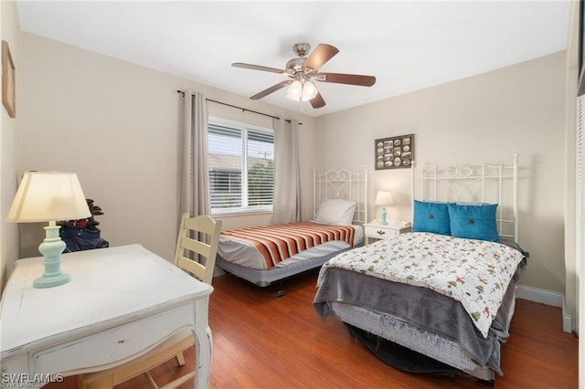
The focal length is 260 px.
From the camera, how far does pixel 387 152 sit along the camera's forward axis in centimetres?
375

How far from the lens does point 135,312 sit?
0.89m

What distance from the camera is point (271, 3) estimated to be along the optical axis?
1805mm

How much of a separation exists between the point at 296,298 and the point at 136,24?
2894mm

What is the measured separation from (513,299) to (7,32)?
3.95 m

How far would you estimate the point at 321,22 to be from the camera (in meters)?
2.00

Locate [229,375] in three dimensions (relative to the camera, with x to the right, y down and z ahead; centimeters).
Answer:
(-39, 114, 161)

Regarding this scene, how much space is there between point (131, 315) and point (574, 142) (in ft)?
10.3

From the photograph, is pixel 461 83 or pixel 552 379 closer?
pixel 552 379

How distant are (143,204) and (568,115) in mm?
4029

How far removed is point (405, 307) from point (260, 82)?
2.82m

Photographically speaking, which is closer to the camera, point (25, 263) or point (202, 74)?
point (25, 263)

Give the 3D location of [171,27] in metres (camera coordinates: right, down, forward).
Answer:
(-1.00, -1.37, 2.12)

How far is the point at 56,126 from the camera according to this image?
7.52ft

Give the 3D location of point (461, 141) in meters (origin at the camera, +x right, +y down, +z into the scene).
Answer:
(2.04, -0.65, 3.11)

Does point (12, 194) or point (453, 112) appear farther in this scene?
point (453, 112)

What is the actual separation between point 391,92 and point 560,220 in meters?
2.32

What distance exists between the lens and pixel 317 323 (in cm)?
223

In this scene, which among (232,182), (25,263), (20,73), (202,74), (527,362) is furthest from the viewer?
(232,182)

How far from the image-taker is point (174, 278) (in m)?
1.18

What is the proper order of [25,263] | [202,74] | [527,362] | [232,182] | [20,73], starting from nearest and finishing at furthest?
[25,263] < [527,362] < [20,73] < [202,74] < [232,182]

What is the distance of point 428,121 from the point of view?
11.1 feet

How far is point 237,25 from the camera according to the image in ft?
6.77
